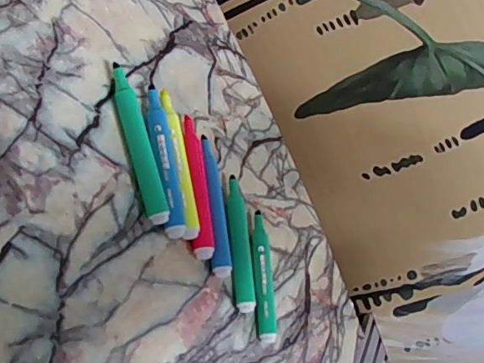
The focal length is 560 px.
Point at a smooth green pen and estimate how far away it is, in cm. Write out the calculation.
Pixel: (262, 249)
Edges: (259, 210), (268, 343)
Span in the image = sqrt((268 - 259)**2 + (343 - 210)**2) = 133 px
Real span ~ 12.1 cm
Depth = focal length * real span / span in the image = 560 * 12.1 / 133 = 50.9 cm
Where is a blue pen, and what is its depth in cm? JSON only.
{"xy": [154, 118], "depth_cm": 40.3}
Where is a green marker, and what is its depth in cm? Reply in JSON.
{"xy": [154, 204], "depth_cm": 37.6}
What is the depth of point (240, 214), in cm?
46.5
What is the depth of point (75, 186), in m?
0.330
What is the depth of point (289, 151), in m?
0.699
